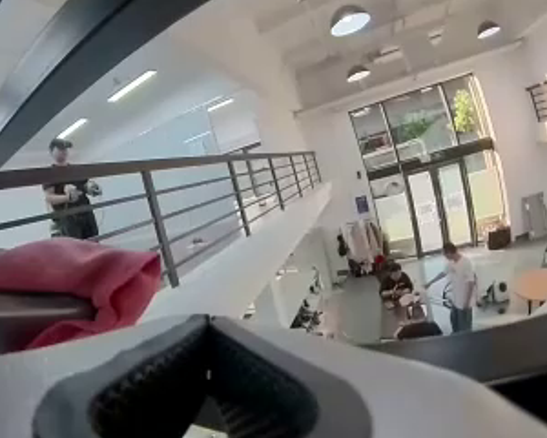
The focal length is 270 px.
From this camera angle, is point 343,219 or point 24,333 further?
point 343,219

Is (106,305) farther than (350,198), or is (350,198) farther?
(350,198)

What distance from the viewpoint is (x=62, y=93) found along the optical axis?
124 millimetres

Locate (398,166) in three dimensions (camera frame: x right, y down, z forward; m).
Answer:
(3.166, -1.235, 6.817)

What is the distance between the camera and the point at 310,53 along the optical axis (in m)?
5.559

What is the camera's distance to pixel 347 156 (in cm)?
698.8

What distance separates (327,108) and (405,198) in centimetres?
298.2

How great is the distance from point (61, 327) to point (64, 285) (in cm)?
2.5

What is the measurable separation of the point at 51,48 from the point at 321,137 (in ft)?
23.967

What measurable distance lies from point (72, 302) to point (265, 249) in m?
2.579

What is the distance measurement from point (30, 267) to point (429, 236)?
26.382 feet

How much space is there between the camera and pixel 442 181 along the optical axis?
657.6 centimetres

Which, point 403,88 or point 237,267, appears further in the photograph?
point 403,88

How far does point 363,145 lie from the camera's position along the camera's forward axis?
6891 mm

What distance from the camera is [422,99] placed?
6.240m

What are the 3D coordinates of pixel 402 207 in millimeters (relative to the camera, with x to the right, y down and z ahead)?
(3297, -253, 7031)

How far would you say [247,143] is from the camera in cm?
467.3

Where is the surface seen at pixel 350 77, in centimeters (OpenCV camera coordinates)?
(165.4, -277.7, 517.4)

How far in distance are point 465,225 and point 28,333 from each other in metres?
8.147

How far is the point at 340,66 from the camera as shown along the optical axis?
618.6 centimetres

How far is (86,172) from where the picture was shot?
3.827 ft

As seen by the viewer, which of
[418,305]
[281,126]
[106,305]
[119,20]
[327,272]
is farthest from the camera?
[327,272]

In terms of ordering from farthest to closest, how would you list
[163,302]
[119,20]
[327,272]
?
1. [327,272]
2. [163,302]
3. [119,20]
